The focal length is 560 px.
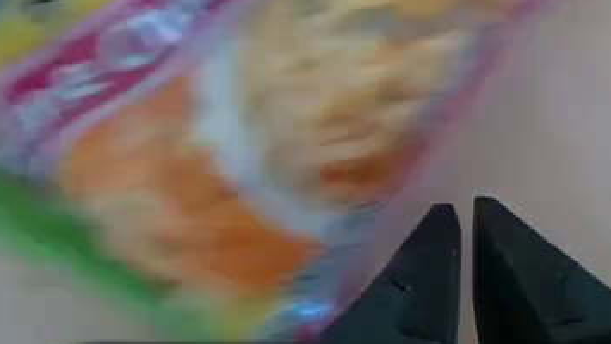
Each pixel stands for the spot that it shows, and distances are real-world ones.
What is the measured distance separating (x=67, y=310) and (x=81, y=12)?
6.6 centimetres

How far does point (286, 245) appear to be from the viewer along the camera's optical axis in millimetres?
95

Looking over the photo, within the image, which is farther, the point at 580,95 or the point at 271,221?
the point at 580,95

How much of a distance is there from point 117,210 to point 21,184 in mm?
19

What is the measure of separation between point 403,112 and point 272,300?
0.038 m

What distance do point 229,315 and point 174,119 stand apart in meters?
0.034

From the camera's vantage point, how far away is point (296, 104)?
3.65 inches

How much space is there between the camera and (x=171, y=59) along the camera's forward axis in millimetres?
95

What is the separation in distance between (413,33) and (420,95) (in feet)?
0.035

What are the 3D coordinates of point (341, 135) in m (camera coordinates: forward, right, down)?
(0.093, 0.006, -0.006)

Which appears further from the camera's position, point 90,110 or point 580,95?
point 580,95

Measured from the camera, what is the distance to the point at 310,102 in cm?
9.3

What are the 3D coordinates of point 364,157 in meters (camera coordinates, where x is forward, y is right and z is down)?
(0.094, 0.010, -0.003)

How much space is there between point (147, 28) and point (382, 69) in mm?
39

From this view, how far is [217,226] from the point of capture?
0.313 ft

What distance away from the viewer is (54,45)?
10.0 centimetres

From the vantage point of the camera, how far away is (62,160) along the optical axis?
99 mm

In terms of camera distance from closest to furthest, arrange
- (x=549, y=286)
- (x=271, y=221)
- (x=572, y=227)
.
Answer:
(x=549, y=286), (x=271, y=221), (x=572, y=227)

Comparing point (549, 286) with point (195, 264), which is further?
point (195, 264)

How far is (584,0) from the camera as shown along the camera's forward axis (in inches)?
4.75

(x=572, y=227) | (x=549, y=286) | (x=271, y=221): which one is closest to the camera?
(x=549, y=286)

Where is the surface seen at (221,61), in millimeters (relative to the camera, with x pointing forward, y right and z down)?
(94, -13, -18)

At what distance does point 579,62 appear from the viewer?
0.119m
